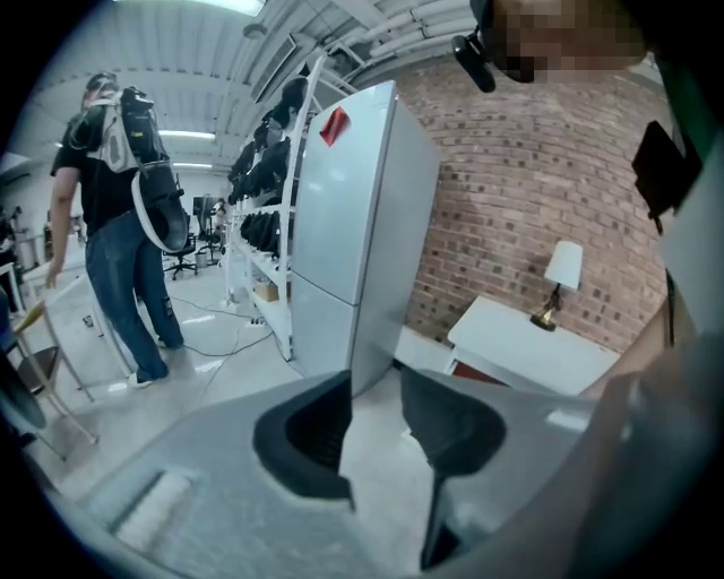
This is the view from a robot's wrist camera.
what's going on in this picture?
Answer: it's a wide, curved view of a bright indoor workspace with a tall fridge, a shelf full of dark items, a lamp on a white table by a brick wall, and someone wearing a backpack, with dark gripper jaws in the foreground.
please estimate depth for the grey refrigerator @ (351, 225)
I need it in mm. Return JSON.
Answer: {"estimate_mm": 575}
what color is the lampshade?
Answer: the lampshade is white.
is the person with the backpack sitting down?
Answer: no, they're standing up.
